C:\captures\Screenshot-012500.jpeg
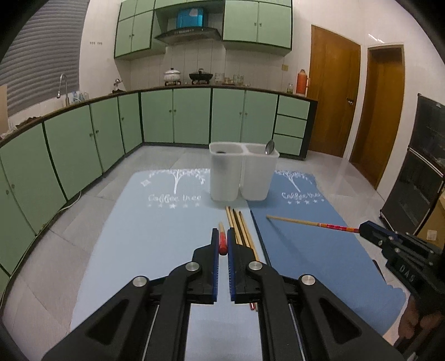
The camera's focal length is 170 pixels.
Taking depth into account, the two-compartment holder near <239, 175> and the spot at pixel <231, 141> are 1.7 m apart.
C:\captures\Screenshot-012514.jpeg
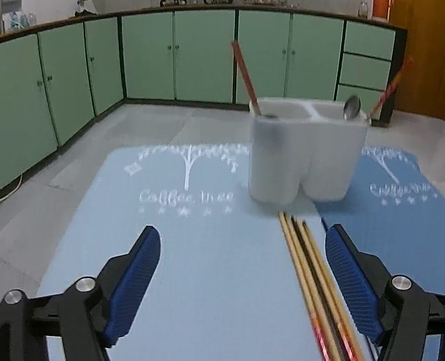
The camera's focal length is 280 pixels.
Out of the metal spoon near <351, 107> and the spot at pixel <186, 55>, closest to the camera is the metal spoon near <351, 107>.
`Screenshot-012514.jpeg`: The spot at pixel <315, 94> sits 1.8 m from the camera.
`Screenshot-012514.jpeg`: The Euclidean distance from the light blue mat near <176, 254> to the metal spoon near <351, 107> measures 0.3 m.
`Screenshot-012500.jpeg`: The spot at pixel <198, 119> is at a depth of 1.9 m.
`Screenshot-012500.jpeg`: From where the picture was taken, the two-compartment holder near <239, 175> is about 0.4 m away.
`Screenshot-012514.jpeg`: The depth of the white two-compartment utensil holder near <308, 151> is 0.3 m.
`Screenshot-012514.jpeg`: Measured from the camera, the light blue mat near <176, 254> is 0.3 m away.
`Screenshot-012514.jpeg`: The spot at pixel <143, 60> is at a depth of 1.9 m.
